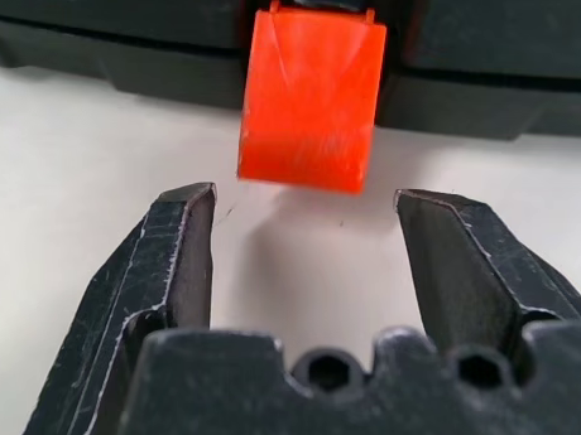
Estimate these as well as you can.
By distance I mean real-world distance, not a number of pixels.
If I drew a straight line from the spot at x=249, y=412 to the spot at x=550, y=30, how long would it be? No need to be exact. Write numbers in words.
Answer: Nine centimetres.
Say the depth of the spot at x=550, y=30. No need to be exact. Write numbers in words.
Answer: Nine centimetres.
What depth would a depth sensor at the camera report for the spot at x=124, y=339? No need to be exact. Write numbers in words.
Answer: Six centimetres.
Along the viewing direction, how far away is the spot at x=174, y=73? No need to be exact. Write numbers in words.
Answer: Twelve centimetres.
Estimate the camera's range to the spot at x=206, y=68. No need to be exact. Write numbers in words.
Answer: Eleven centimetres.
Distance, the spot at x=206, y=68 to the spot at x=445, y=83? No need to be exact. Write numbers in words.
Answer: Five centimetres.
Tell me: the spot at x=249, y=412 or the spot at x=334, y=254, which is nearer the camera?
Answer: The spot at x=249, y=412.
